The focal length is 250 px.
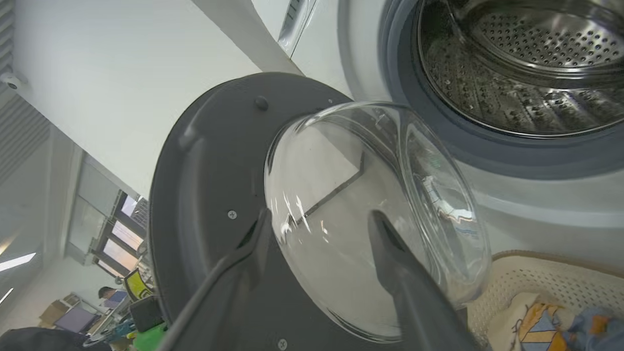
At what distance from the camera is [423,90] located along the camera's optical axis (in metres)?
0.382

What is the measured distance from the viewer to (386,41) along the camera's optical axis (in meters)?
0.344

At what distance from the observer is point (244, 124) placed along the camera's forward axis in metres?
0.217

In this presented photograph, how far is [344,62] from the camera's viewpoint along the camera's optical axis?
16.58 inches

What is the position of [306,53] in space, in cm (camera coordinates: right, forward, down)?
(-1.0, 44.8, -22.2)

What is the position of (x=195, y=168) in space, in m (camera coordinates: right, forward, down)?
(-0.084, 0.179, -0.005)

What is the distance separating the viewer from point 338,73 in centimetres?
44.0

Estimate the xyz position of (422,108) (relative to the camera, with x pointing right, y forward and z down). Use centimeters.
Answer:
(17.7, 39.5, -10.6)

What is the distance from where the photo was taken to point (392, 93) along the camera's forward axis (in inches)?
15.82

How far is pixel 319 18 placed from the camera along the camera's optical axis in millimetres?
379

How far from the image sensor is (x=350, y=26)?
1.182ft

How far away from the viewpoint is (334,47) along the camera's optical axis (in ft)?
1.343
